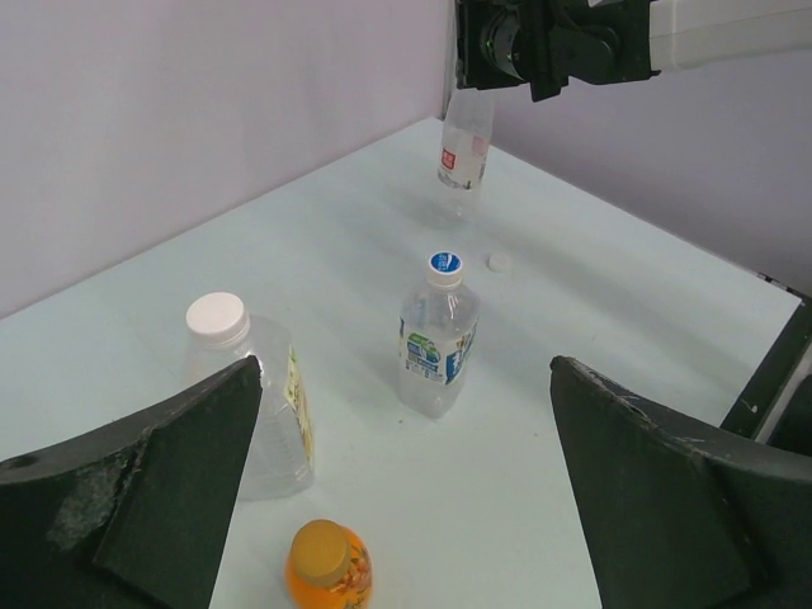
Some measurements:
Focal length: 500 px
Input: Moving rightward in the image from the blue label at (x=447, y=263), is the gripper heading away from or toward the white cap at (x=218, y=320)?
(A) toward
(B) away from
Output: B
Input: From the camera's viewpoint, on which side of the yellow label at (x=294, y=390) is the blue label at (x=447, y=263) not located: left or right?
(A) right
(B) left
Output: B
